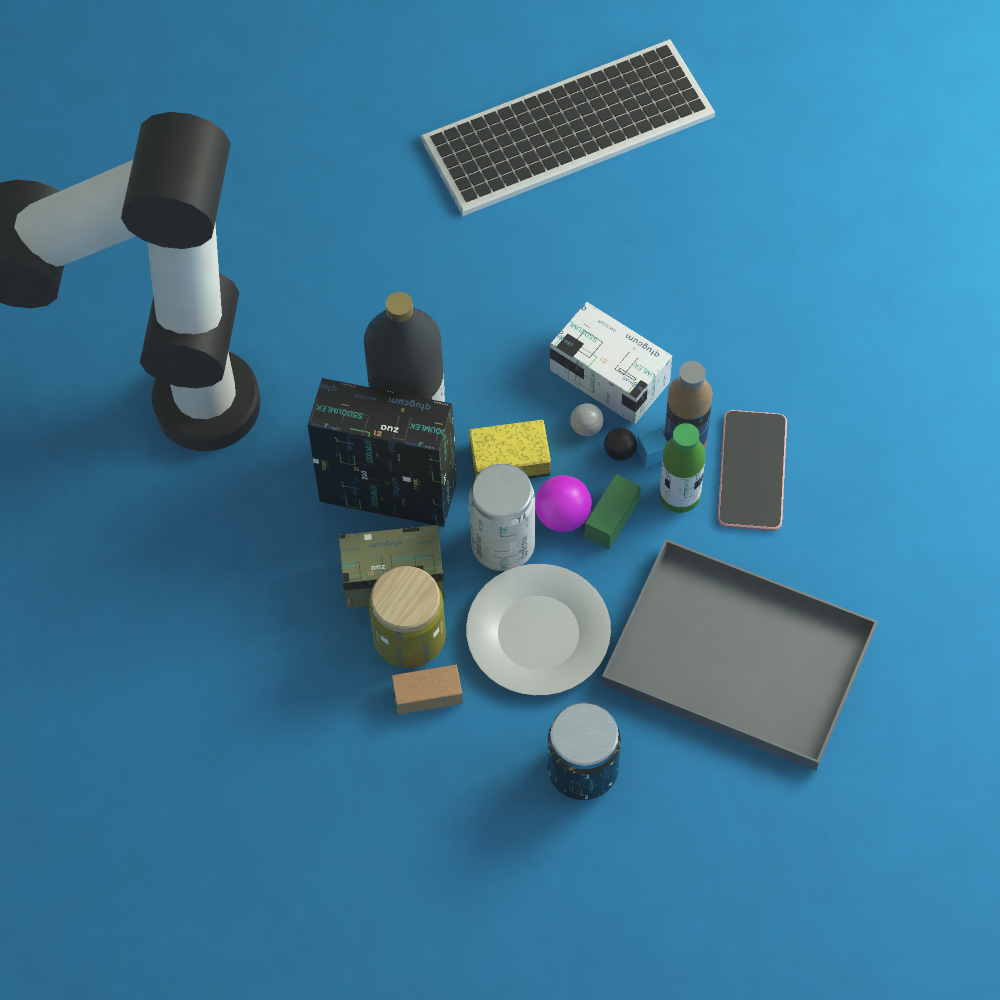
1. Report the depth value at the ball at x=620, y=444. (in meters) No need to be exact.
3.1
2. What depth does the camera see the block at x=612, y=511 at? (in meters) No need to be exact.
3.1
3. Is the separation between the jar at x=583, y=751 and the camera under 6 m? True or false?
true
